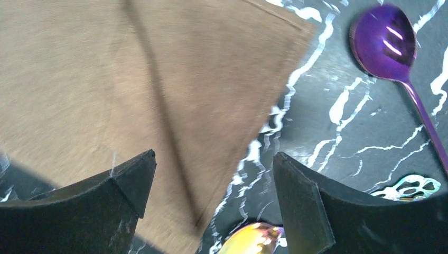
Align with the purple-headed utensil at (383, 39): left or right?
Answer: Right
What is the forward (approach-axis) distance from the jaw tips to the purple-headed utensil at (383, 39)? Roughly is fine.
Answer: 0.07m
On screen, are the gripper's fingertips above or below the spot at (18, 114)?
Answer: Below
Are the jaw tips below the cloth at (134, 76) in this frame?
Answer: Yes
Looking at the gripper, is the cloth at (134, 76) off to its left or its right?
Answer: Left
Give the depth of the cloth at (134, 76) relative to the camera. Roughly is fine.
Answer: 0.21m
